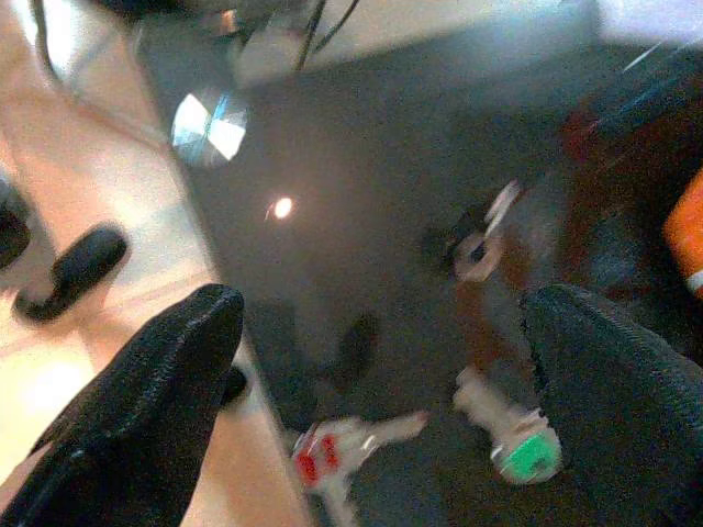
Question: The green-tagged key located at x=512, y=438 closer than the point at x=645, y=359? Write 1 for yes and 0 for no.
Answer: 0

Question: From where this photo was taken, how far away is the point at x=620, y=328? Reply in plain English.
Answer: Somewhere near 2.9 in.

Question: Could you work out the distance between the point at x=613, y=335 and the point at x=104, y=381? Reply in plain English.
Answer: About 3.2 in, straight-line.

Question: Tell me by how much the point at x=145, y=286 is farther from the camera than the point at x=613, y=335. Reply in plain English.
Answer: 24.7 in, approximately.

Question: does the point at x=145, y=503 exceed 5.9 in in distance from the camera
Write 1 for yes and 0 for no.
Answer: 0

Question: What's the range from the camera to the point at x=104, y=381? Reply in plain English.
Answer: 2.6 in.

